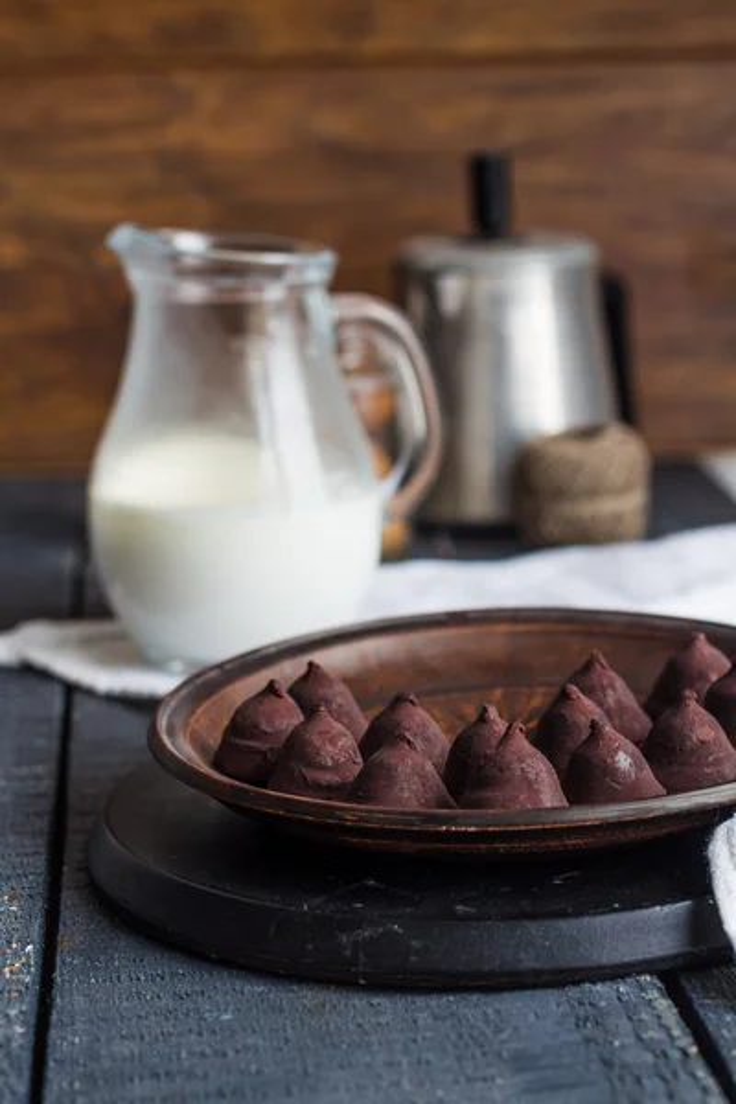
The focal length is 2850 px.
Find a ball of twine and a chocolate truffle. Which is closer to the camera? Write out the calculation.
Ball of twine: pixel (584, 486), depth: about 145.4 cm
Chocolate truffle: pixel (514, 777), depth: about 89.3 cm
Compare the depths: 89.3 < 145.4
Answer: chocolate truffle
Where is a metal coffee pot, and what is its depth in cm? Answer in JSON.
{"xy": [508, 343], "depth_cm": 154.8}
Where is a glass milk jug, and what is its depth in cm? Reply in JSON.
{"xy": [247, 446], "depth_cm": 120.7}
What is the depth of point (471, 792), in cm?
89.8
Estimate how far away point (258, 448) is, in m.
1.205
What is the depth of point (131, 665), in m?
1.239
